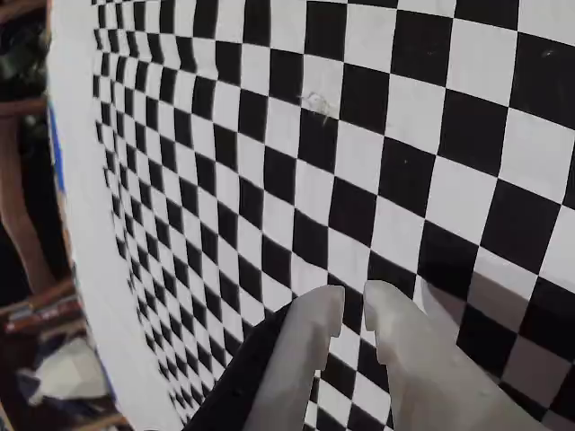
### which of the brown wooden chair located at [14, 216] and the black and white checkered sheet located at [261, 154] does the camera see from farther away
The brown wooden chair

